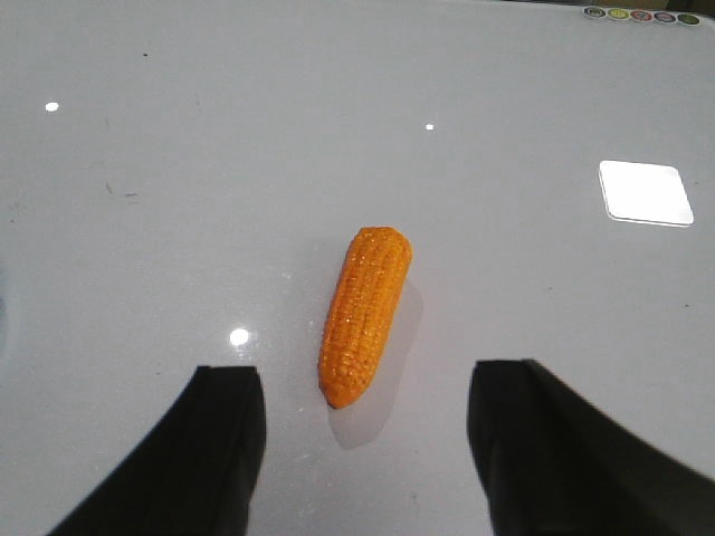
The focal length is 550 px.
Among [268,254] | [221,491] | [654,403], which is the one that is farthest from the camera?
[268,254]

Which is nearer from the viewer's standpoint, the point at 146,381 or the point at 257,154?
the point at 146,381

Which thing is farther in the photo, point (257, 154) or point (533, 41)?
point (533, 41)

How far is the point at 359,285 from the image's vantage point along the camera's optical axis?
36.8 cm

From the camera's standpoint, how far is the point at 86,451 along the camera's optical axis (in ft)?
1.082

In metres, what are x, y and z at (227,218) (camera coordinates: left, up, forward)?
(0.105, 0.030, 0.455)

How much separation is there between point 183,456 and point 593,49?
27.01 inches

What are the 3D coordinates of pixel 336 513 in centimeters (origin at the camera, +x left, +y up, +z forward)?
(1.0, -14.5, 31.2)

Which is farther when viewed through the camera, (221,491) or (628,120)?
(628,120)

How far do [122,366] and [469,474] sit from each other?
0.760 feet

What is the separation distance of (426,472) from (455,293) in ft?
0.445

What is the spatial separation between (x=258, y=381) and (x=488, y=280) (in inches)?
13.10

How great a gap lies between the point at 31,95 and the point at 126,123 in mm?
111

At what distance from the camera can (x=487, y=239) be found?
44.8 centimetres

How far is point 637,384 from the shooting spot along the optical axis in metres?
0.368

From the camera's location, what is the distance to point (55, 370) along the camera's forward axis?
14.29 inches

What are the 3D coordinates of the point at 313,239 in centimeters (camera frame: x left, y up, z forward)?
(3.3, 1.3, 44.3)

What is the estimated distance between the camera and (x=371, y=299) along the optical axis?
36.1cm

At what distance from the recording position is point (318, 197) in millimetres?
474

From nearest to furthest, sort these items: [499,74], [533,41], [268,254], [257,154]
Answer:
[268,254], [257,154], [499,74], [533,41]

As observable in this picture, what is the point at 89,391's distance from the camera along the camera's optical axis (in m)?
0.354

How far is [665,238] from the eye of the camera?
0.452 meters

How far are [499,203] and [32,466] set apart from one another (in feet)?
1.265
